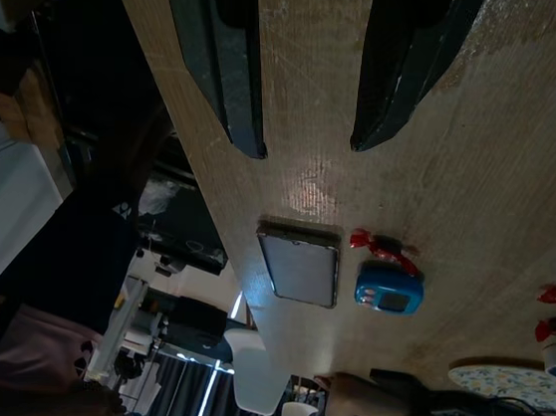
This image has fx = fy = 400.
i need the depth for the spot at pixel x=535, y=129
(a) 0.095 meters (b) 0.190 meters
(b) 0.190 meters
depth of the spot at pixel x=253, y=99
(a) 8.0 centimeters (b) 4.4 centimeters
(a) 8.0 centimeters
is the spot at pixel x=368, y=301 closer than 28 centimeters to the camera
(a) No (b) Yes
(a) No
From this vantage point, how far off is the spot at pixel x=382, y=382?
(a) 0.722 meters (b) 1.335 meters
(a) 0.722 meters
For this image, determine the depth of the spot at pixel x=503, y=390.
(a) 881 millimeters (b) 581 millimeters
(b) 581 millimeters
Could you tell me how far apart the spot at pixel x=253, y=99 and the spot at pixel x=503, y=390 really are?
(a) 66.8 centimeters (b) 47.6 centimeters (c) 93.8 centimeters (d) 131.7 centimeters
(a) 66.8 centimeters
